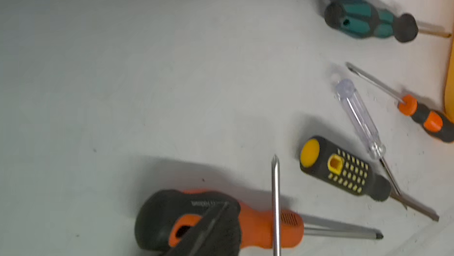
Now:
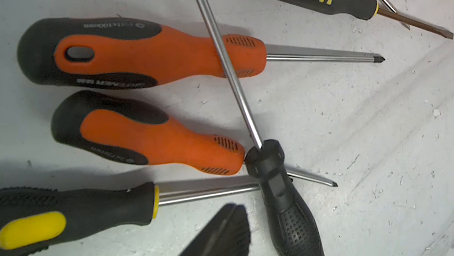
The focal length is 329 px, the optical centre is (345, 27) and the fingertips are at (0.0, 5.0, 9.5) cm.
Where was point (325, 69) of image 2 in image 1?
[337, 242]
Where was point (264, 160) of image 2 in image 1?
out of view
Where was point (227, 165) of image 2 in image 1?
out of view
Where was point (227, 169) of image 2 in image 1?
out of view
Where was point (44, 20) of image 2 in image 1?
[161, 192]
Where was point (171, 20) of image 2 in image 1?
[239, 187]
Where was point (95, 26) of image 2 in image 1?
[198, 203]
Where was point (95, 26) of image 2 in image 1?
[198, 204]
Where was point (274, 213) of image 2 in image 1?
out of view
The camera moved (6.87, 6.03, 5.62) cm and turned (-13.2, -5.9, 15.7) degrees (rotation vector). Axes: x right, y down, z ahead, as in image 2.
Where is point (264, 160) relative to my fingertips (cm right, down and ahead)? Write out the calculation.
Same point in image 1: out of view, so can't triangulate
Estimated depth ≈ 17.5 cm
Right of the camera ≈ -4.4 cm
Down from the camera ≈ 6.6 cm
From the fingertips = (right, down, depth) − fingertips = (-4.4, 6.6, 17.5) − (0.0, 5.0, 9.5) = (-4.4, 1.6, 8.0) cm
Is that point where the fingertips would close? no
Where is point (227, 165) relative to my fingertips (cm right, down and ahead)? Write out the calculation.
Same point in image 1: out of view, so can't triangulate
Estimated depth ≈ 17.4 cm
Right of the camera ≈ -6.3 cm
Down from the camera ≈ 6.9 cm
From the fingertips = (right, down, depth) − fingertips = (-6.3, 6.9, 17.4) − (0.0, 5.0, 9.5) = (-6.3, 1.9, 7.9) cm
Is that point where the fingertips would close? no
